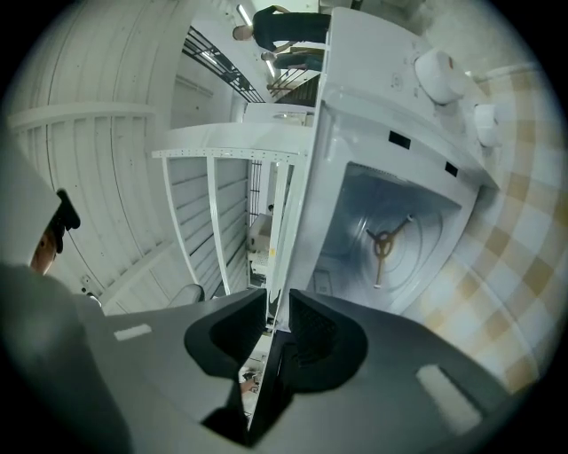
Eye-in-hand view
range the three-armed hub at (384, 245) to pixel (282, 131) ... 100.7 centimeters
camera-to-pixel (367, 215) distance ... 35.0 centimeters
farther of the three-armed hub at (384, 245) and pixel (231, 249) ... Pixel (231, 249)
pixel (170, 277) ↔ pixel (367, 215) distance ... 296.3 centimeters
pixel (282, 131) distance to camera ... 88.8 centimeters
estimated depth of pixel (170, 277) ... 195.8 centimeters
range to pixel (383, 147) ... 8.9 centimeters
straight-line distance pixel (203, 222) to pixel (247, 139) ... 93.8 centimeters
